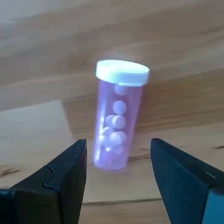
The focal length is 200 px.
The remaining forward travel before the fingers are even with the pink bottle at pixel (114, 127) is 13 mm.
